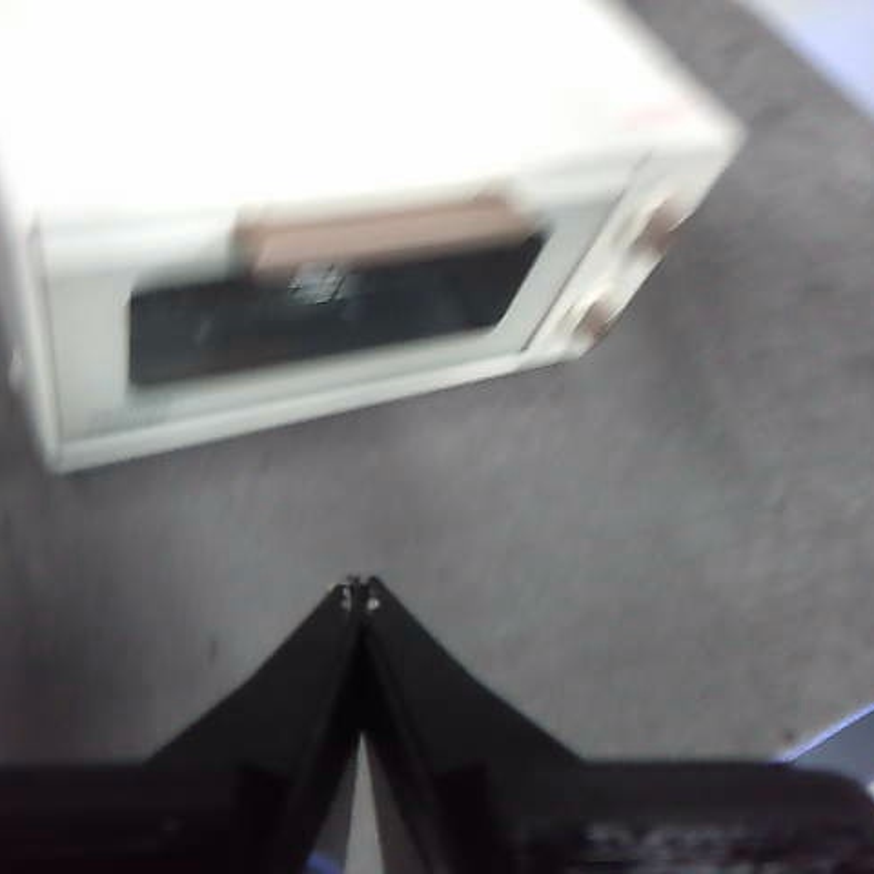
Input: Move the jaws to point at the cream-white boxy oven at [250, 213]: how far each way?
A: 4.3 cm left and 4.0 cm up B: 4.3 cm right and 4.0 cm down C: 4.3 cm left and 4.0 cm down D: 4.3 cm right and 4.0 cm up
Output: A
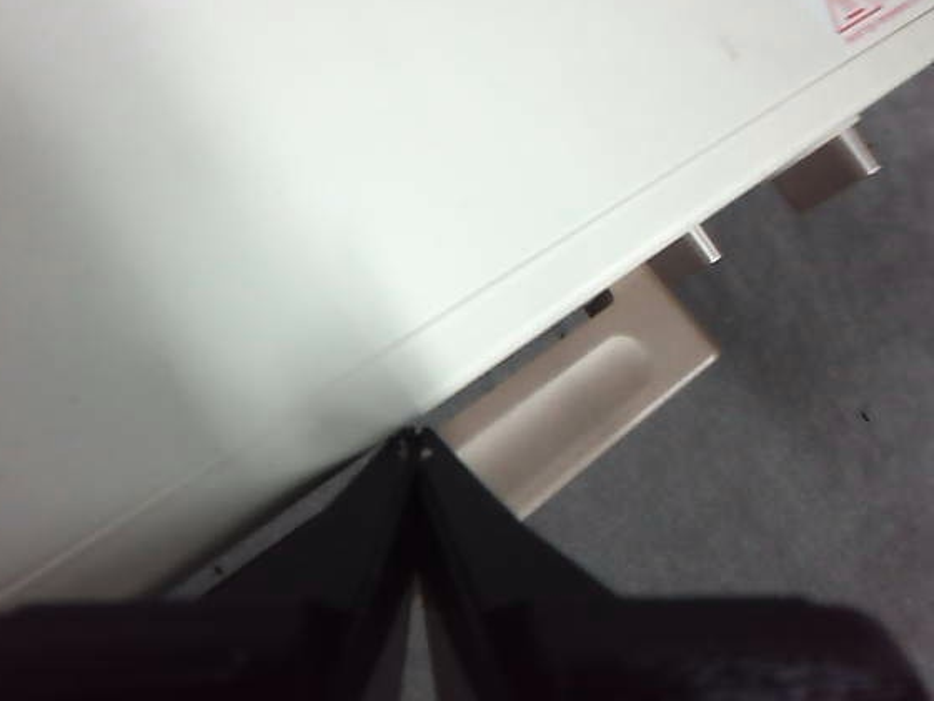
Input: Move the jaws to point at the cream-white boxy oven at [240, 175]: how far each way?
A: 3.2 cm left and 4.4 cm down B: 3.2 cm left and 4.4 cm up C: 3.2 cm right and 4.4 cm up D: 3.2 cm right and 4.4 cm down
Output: B
